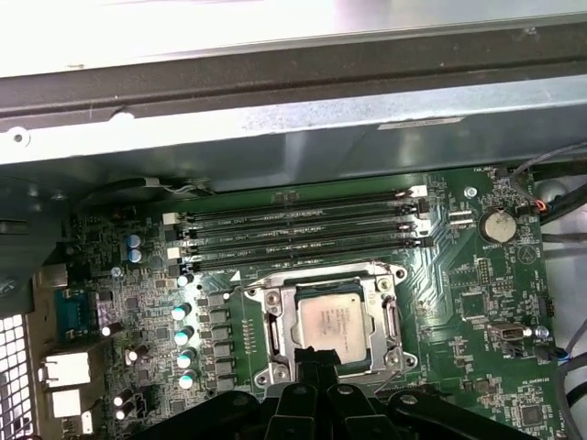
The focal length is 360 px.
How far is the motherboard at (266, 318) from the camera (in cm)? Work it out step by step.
Actual span ~ 30.2 cm
Opposite edges: (59, 332), (550, 300)
Span in pixels = sqrt((550 - 59)**2 + (332 - 300)**2) = 492 px
Distance = focal length * actual span / span in pixels = 360 * 30.2 / 492 = 22.1 cm
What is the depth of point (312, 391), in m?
0.110
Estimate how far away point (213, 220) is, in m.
0.226
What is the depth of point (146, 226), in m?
0.226
